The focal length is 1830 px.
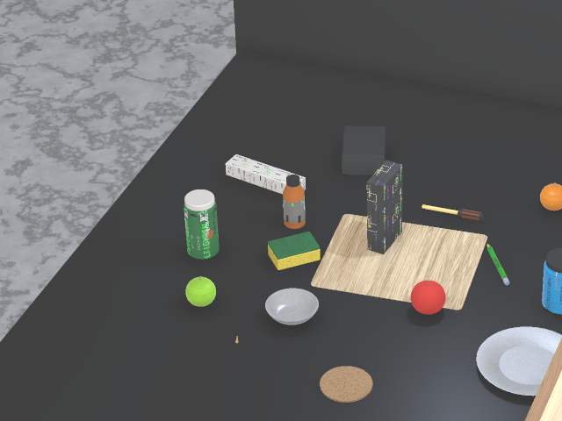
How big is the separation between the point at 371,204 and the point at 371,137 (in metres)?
0.370

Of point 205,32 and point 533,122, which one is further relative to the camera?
point 205,32

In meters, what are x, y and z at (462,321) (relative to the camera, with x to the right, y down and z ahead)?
(0.370, 0.226, 3.736)

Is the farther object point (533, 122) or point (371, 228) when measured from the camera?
point (533, 122)

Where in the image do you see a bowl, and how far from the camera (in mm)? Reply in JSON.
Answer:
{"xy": [291, 306], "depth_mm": 3788}

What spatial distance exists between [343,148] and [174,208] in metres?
0.411

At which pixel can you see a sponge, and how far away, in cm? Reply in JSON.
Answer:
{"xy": [293, 251], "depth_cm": 388.9}

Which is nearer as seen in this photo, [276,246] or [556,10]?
[276,246]

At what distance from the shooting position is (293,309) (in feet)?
12.404

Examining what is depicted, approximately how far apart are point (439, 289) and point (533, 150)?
0.642 meters

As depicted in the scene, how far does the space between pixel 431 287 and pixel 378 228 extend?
0.227 meters

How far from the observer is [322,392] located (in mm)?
3571

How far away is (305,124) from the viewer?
435.1 centimetres

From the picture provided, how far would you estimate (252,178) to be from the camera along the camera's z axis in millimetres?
4150

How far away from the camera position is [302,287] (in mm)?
3846

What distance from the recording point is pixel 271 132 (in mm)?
4328

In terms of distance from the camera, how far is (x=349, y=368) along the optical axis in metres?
3.622

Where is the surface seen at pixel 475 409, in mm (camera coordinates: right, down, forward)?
(374, 382, 3520)

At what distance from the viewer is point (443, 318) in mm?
3745
